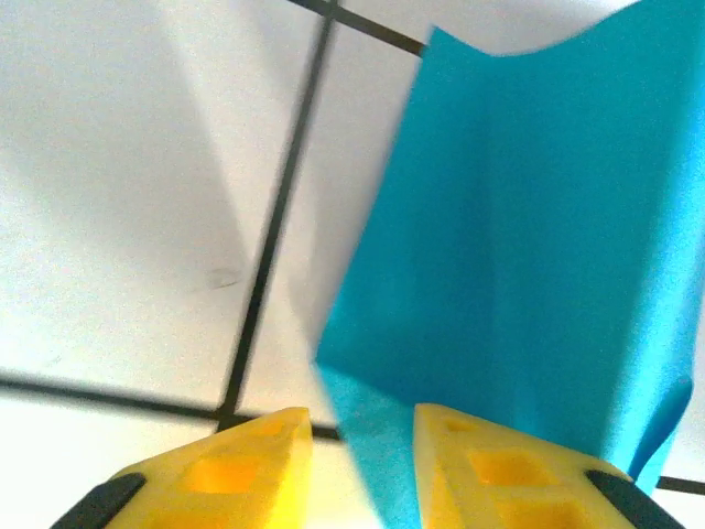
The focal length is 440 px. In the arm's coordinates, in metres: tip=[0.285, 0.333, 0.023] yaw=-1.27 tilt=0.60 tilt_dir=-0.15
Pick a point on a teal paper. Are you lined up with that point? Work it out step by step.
Teal paper: at (458, 316)
Where the gripper would land if it went straight down: (348, 416)
Offset right in the picture ≈ 0.030 m
Offset up in the picture ≈ 0.023 m
Picture right, in the arm's axes = (cos(yaw), sin(yaw)) = (cos(-1.27), sin(-1.27)) = (0.296, -0.955)
Picture up, in the arm's axes = (-sin(yaw), cos(yaw)) = (0.955, 0.296)
Move = offset right · picture right + offset up · picture up = 0.030 · (0.296, -0.955) + 0.023 · (0.955, 0.296) = (0.031, -0.022) m
Target = tip + move = (0.285, 0.333) + (0.031, -0.022) = (0.316, 0.311) m
Distance to move = √(0.031² + (-0.022)²) = 0.038 m
Lined up (within 0.02 m)? 0.038 ≥ 0.02, so no
